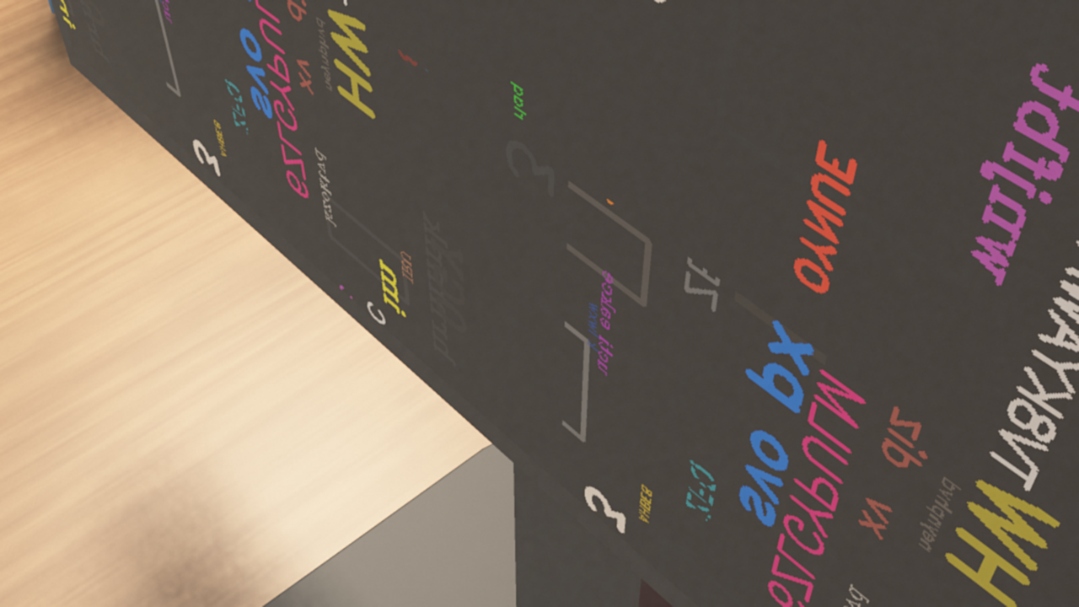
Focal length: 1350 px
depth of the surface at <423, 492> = 22 in.
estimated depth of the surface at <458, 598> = 20 in.
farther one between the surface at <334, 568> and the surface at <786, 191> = The surface at <334, 568>.
